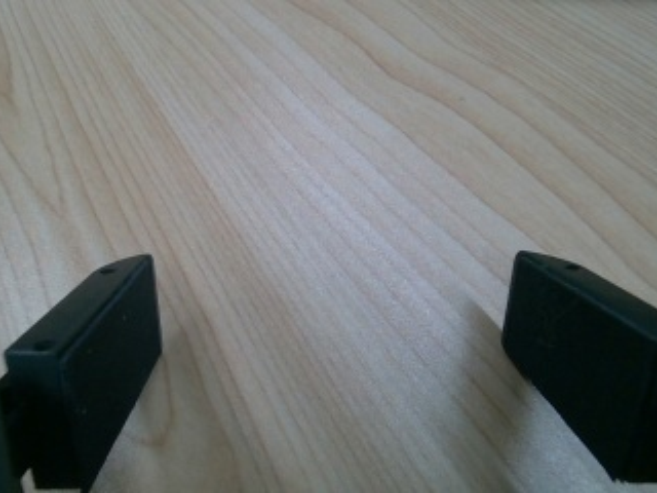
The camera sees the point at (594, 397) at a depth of 71 mm.
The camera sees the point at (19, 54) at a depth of 141 mm.
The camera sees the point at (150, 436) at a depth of 90 mm.
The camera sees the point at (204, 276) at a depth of 108 mm.
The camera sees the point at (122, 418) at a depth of 69 mm.
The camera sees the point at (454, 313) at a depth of 109 mm.
